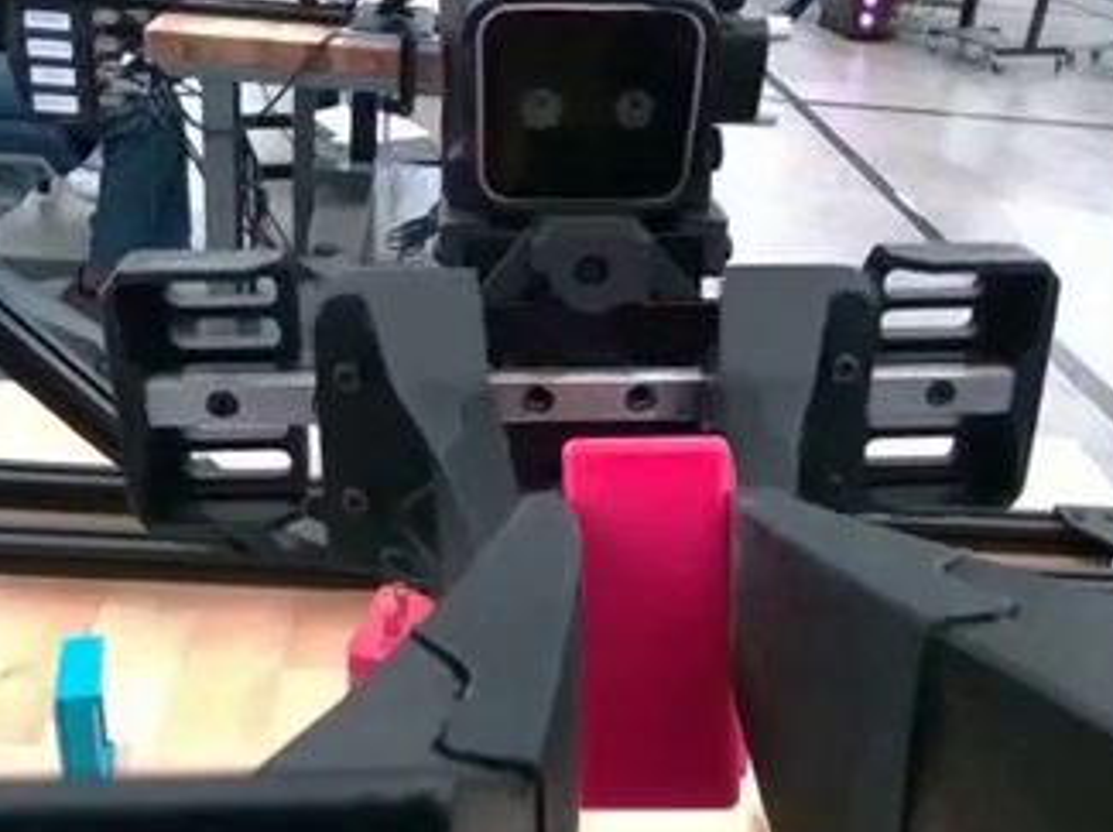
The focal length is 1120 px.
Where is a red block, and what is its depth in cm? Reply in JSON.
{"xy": [648, 487], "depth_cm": 10.3}
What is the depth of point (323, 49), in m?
1.670
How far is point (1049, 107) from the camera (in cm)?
519.9
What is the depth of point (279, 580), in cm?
57.1
